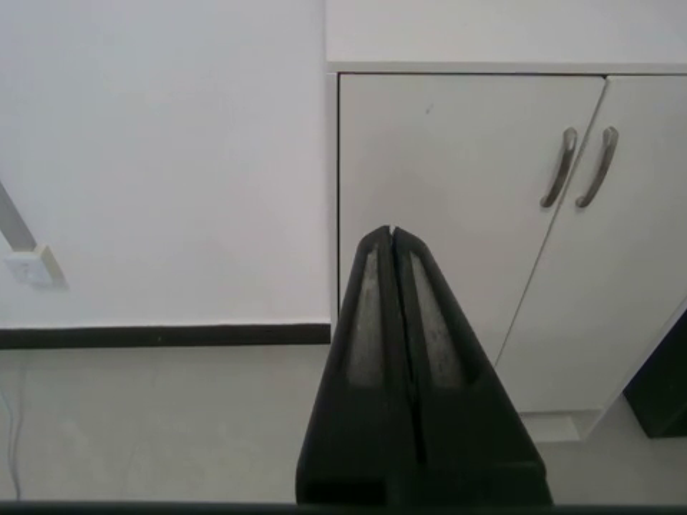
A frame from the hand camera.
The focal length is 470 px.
the surface at (289, 381) vs the surface at (215, 26) farther: the surface at (289, 381)
greater camera distance (the surface at (577, 216), the surface at (23, 481)): the surface at (23, 481)
camera depth of the surface at (571, 182): 45.8 cm
estimated depth of the surface at (338, 113): 40.0 cm
the surface at (644, 292) distance from viewpoint: 58.5 cm
